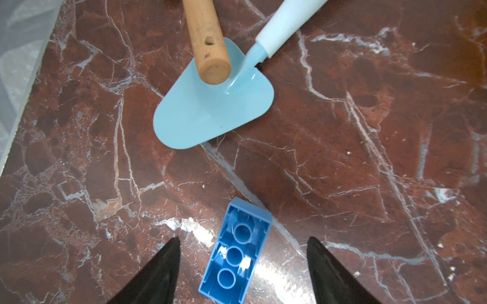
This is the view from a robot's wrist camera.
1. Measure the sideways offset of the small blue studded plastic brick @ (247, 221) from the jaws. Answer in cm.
right 0.4 centimetres
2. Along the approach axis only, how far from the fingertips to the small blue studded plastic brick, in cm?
approx. 2.4 centimetres
